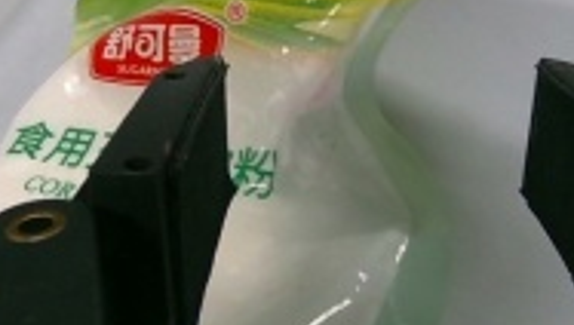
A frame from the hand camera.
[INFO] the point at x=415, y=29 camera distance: 21.3 centimeters
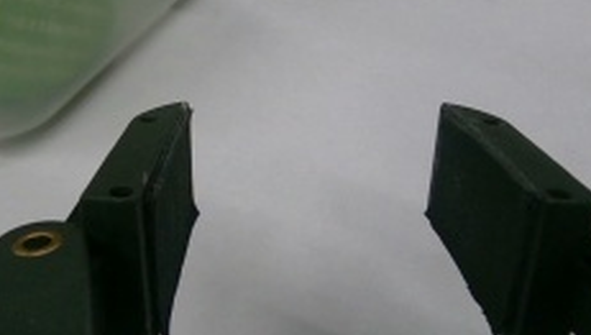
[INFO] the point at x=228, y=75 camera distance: 19.5 centimeters
